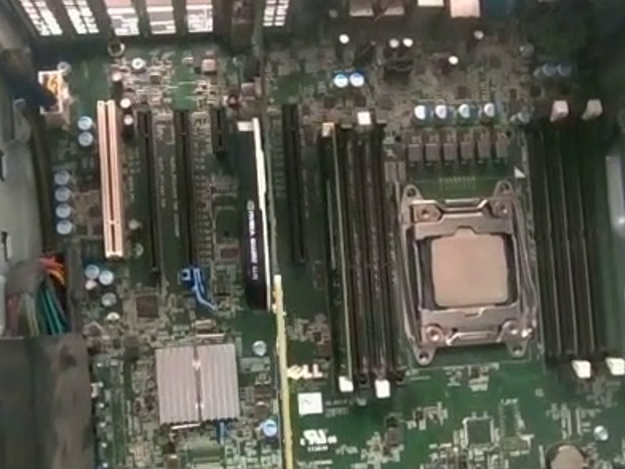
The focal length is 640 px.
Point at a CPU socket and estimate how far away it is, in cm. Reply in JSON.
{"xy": [465, 268], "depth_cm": 36.0}
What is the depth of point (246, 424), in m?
0.36
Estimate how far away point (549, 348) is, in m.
0.36
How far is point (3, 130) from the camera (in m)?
0.30
